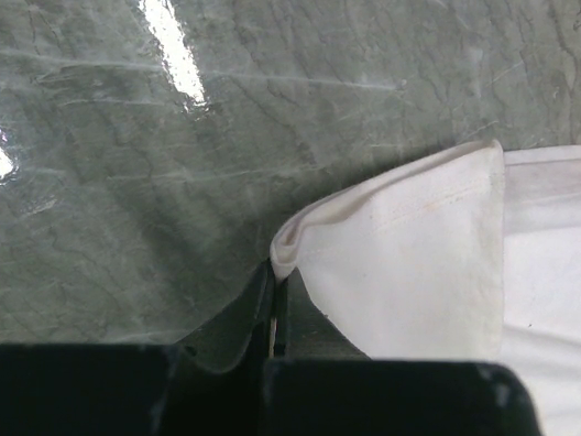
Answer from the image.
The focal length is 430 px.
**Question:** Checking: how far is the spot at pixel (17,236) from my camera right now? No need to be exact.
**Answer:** 15 centimeters

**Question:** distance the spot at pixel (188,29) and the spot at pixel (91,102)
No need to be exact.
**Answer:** 4 centimeters

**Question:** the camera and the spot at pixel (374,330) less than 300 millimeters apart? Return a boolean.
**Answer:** True

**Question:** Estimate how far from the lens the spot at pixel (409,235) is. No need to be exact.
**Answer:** 19 centimeters

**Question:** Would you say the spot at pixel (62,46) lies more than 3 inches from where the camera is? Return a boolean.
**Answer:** True

